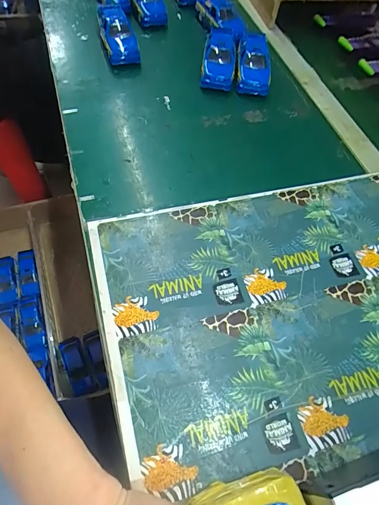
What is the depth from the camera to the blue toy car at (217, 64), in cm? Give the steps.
Opposite edges: (223, 30), (215, 90)
Actual size parallel to the image plane ≈ 9.8 cm
Size in the image = √((223 − 215)² + (90 − 30)²) = 61 px
Focal length ≈ 340 px
Depth = focal length × actual size ÷ size in the image = 340 × 9.8 ÷ 61 = 54.6 cm
